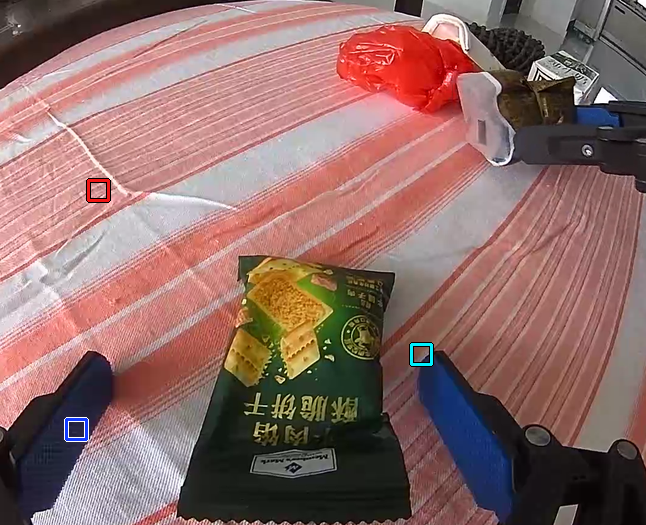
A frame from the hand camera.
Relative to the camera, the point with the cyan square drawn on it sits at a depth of 4.8 in.
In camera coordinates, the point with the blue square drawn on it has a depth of 2.9 in.
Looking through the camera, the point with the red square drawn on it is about 5.6 in away.
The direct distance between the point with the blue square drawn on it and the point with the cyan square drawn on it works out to 4.2 in.
